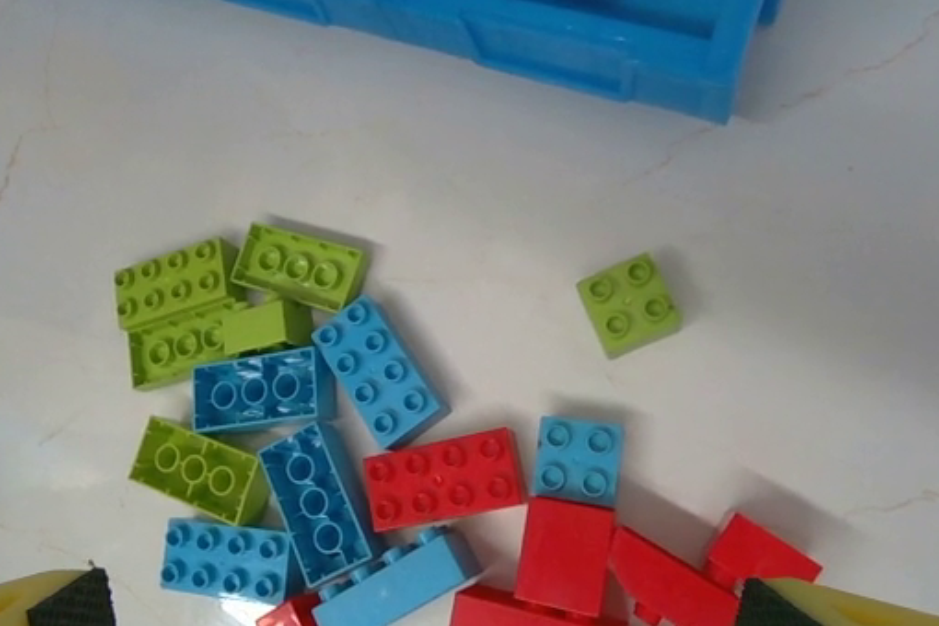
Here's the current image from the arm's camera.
Q: Which direction, left or right in the image, do you nudge the light blue brick near x=579, y=452 to move it farther from the bluish brick near x=394, y=400?
A: right
Q: Swiping the light blue brick near x=579, y=452 away from the gripper: left or right, from the camera's view?
A: right
Q: Which sits closer to the frame's left border: the bluish brick near x=394, y=400 or the green brick near x=628, y=304?
A: the bluish brick
